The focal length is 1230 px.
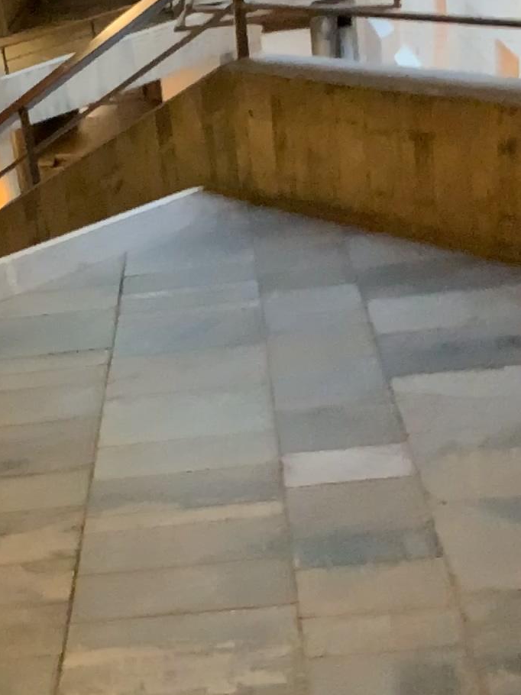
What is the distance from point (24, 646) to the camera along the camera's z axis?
238cm

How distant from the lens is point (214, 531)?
2681mm

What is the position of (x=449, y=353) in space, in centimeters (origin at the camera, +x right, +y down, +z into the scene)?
(50, 1, 330)

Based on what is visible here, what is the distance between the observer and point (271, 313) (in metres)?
3.65

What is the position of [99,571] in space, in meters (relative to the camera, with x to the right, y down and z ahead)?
(-0.34, 0.47, 2.58)

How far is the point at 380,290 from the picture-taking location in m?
3.74

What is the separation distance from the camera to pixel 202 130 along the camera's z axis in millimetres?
4779

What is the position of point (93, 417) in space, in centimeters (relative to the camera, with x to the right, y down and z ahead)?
(-43, 18, 319)

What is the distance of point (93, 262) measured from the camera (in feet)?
13.8

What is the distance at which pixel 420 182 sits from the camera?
4055mm

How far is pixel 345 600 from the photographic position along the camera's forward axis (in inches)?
95.5

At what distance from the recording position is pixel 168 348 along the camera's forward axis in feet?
11.5
